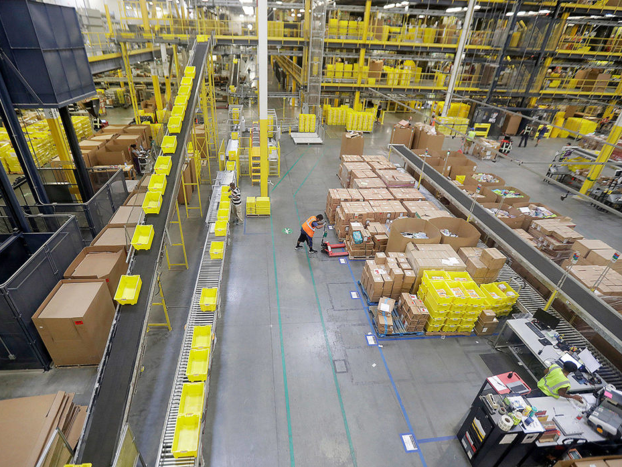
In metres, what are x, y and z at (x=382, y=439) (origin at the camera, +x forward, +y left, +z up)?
(5.24, -1.19, -3.42)

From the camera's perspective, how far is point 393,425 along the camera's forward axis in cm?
543

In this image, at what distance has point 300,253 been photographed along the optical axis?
945cm

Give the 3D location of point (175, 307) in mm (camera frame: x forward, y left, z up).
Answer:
(7331, 3206, -1746)

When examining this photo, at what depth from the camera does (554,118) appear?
985 inches

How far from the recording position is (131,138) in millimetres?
13433

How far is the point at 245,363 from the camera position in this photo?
6202 millimetres

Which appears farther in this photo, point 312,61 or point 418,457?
point 312,61

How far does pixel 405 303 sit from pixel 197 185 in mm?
7707

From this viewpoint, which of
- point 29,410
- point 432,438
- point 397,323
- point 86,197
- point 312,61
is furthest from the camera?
point 312,61

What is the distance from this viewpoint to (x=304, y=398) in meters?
5.73

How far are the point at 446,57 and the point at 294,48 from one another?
35.1 feet

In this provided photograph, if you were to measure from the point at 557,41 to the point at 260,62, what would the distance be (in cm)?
2146

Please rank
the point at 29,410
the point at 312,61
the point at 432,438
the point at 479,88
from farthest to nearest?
the point at 479,88
the point at 312,61
the point at 432,438
the point at 29,410

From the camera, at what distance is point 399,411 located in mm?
5658

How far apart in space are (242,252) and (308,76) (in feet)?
48.5

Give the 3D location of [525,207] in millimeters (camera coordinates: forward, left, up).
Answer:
(10248, -6905, 837)

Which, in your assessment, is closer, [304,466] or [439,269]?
[304,466]

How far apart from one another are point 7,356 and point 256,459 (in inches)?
197

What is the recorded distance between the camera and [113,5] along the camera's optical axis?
19.3 metres

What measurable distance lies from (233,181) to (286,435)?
8.08m

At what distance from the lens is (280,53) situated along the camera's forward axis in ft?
67.6
